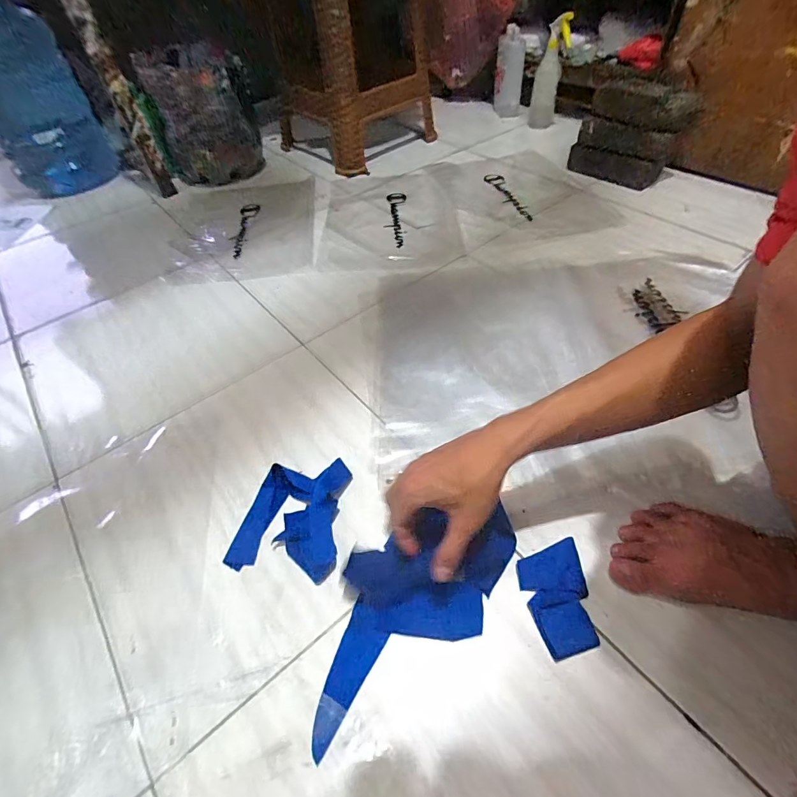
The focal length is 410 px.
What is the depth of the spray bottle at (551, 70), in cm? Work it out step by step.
Edge pixels: (565, 12), (537, 129)
Real size ≈ 33.0 cm
Apparent size = √((565 − 537)² + (129 − 12)²) = 120 px
Depth = focal length × real size ÷ apparent size = 410 × 33.0 ÷ 120 = 112.8 cm
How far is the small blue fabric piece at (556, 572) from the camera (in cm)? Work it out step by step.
Edge pixels: (516, 569), (582, 569)
Real size ≈ 7.3 cm
Apparent size = 582 − 516 = 66 px
Depth = focal length × real size ÷ apparent size = 410 × 7.3 ÷ 66 = 45.3 cm
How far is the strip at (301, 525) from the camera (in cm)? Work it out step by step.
Edge pixels: (338, 458), (314, 584)
Real size ≈ 15.6 cm
Apparent size = √((338 − 314)² + (584 − 458)²) = 128 px
Depth = focal length × real size ÷ apparent size = 410 × 15.6 ÷ 128 = 50.0 cm
